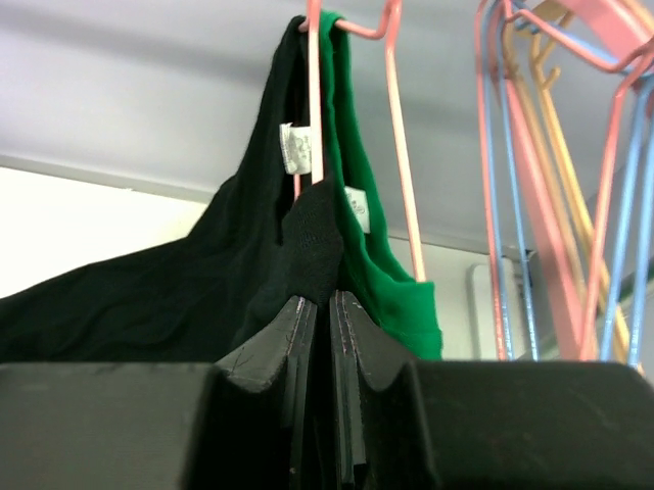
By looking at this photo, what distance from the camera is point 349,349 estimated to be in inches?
3.52

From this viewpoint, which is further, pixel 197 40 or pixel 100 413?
pixel 197 40

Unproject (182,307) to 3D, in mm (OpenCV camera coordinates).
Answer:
(-180, 82, 513)

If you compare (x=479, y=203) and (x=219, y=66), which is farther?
(x=479, y=203)

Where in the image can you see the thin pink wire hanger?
(312,102)

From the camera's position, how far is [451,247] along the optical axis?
2.137 ft

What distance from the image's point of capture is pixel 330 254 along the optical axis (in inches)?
5.43

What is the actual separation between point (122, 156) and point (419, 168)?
470 mm

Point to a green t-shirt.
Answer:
(383, 246)

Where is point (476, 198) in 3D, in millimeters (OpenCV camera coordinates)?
(236, -69, 617)

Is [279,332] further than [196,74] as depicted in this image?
No

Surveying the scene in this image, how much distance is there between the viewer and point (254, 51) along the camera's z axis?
48.0cm

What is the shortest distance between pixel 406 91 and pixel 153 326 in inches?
16.74

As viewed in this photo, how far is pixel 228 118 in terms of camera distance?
1.847ft

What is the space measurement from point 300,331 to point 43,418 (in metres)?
0.073

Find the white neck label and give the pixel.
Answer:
[294, 148]

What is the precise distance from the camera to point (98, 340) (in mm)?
479

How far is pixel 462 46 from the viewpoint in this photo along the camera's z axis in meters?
0.440

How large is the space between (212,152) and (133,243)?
7.03 inches

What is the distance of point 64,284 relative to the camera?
0.521 m
